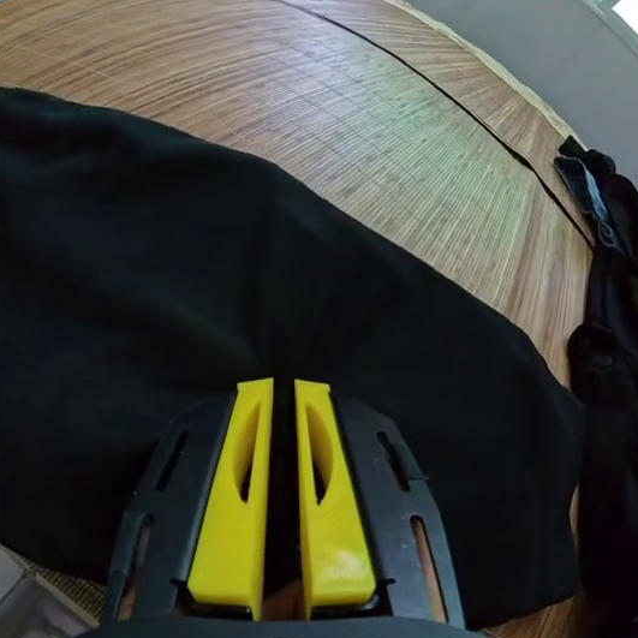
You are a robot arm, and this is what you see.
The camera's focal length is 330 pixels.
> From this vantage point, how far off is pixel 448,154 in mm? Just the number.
410
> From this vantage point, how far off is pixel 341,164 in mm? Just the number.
309
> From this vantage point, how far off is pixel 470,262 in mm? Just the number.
323
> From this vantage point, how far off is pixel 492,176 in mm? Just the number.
438
